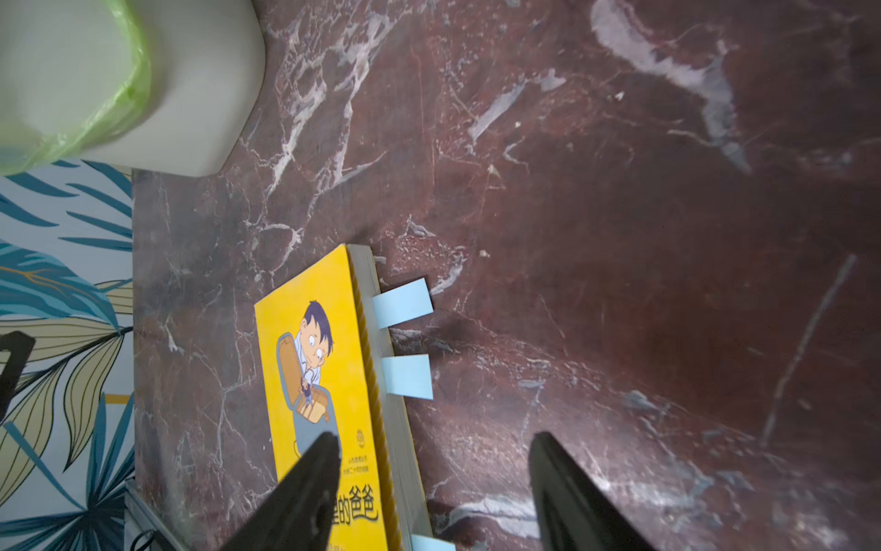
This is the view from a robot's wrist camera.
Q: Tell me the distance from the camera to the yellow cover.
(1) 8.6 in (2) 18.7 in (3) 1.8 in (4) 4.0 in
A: (1) 8.6 in
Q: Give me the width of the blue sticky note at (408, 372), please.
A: 0.8 in.
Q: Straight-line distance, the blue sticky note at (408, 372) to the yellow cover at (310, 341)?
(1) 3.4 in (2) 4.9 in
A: (1) 3.4 in
